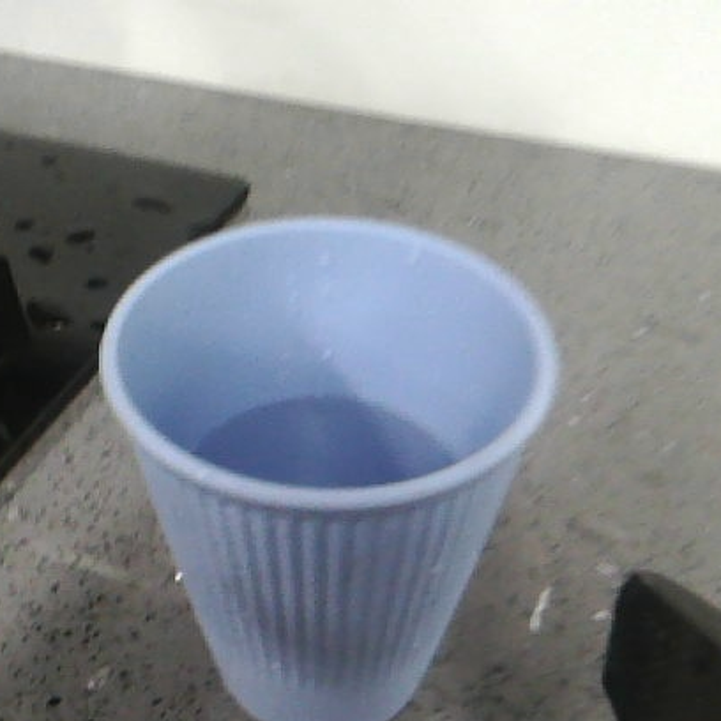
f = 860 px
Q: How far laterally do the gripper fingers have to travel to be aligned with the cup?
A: Right: 1 cm.
